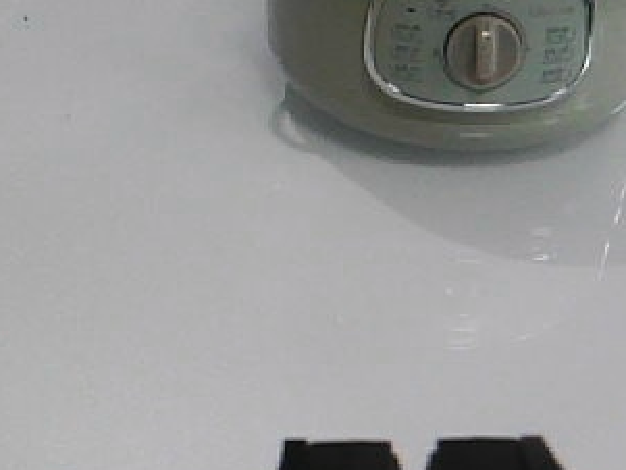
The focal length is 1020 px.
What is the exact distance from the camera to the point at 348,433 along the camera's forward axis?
1.438 feet

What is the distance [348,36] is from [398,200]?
0.095 m

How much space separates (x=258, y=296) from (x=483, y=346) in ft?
0.377

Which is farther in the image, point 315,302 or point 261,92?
point 261,92

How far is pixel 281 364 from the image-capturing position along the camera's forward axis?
0.473 meters

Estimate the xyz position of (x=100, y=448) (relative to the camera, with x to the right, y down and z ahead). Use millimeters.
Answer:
(-88, 89, 440)

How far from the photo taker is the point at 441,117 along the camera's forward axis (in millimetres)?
560

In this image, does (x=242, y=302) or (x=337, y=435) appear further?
(x=242, y=302)

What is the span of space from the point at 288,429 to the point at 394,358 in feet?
0.203

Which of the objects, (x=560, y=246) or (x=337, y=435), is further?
(x=560, y=246)

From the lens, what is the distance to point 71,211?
1.876ft

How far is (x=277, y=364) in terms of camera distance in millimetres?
473

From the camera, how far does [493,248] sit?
0.538 metres

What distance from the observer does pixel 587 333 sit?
1.581 feet

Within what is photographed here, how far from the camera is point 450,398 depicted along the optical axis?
1.477ft

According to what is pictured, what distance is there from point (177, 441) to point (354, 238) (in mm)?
158

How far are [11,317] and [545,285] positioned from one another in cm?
26.1

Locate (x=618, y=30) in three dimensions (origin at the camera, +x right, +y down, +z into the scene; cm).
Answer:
(16.8, -11.3, 55.2)

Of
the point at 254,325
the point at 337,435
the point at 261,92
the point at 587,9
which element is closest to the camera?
the point at 337,435

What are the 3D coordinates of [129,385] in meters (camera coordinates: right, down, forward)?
(-0.081, 0.067, 0.467)

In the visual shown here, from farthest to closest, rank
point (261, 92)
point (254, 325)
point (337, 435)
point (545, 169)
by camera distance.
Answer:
point (261, 92)
point (545, 169)
point (254, 325)
point (337, 435)

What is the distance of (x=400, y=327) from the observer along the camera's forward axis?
490mm

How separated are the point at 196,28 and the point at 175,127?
0.427 feet
